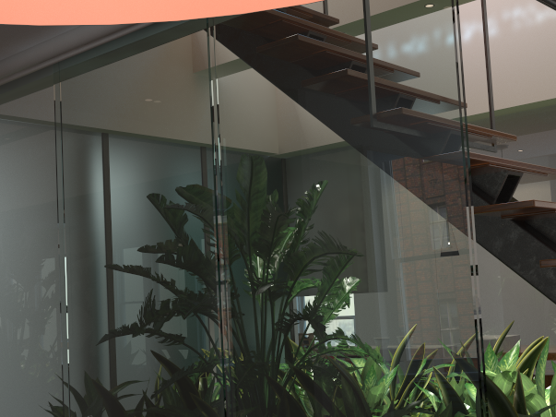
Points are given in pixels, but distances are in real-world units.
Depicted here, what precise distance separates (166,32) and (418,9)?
3.43ft

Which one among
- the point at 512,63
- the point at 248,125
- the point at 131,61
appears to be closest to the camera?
the point at 248,125

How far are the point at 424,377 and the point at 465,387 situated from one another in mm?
121

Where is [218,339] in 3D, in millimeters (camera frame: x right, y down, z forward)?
(-194, 427, 2656)

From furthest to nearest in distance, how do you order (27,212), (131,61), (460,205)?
(27,212) > (131,61) > (460,205)

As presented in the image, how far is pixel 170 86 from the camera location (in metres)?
2.87

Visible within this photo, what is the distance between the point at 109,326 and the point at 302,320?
95 centimetres

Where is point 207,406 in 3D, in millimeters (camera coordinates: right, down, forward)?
(-232, 649, 2679)

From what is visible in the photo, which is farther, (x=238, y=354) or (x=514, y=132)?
(x=514, y=132)

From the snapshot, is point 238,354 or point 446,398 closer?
point 446,398

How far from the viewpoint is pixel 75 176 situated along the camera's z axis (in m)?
3.24

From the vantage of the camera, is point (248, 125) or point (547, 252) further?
point (248, 125)

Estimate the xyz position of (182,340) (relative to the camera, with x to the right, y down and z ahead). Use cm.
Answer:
(-32, 45, 277)

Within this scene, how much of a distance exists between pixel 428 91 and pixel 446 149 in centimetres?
17

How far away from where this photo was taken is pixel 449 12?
2.13m

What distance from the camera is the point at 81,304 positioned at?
3.17 m

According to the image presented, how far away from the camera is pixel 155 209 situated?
290 cm

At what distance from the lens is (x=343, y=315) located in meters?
2.32

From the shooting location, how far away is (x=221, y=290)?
2655mm

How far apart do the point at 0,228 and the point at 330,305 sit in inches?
75.7

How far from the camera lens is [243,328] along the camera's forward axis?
102 inches

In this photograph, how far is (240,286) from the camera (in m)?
2.60

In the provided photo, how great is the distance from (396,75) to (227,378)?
110cm
